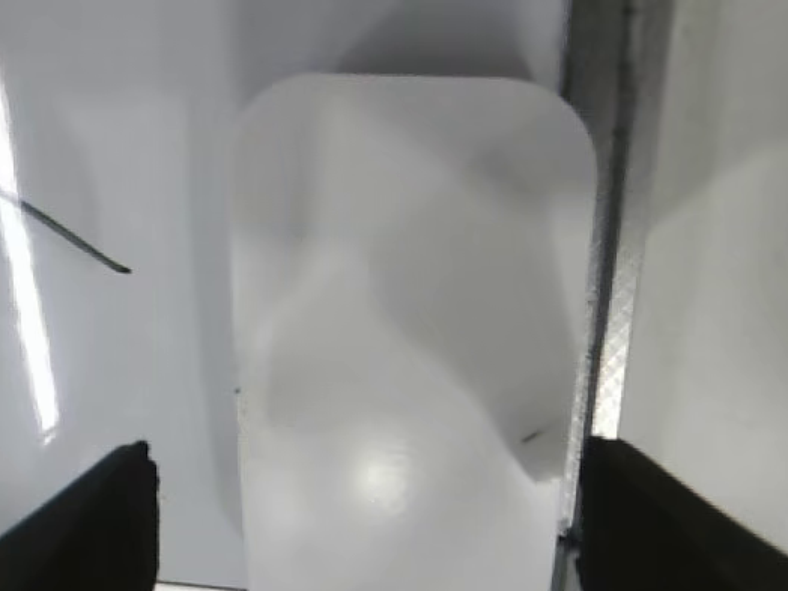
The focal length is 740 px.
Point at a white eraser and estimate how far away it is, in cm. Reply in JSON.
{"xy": [406, 378], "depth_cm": 13.2}
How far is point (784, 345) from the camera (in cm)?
16.3
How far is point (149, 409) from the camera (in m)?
0.18
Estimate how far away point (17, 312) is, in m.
0.17
